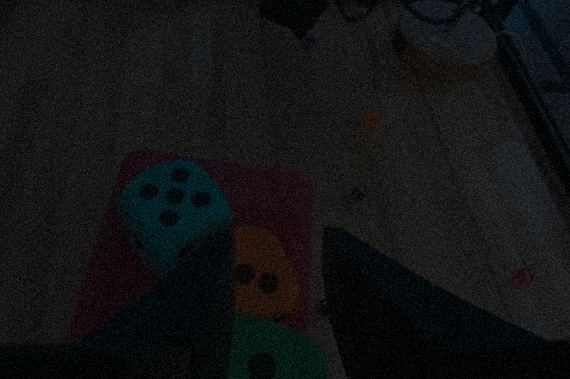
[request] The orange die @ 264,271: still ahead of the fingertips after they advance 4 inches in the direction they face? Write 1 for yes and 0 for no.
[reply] 1
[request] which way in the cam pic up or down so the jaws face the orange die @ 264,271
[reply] Down.
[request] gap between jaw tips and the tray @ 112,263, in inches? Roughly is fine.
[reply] 14 inches.
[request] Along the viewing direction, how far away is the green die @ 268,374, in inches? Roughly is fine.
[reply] 10 inches.
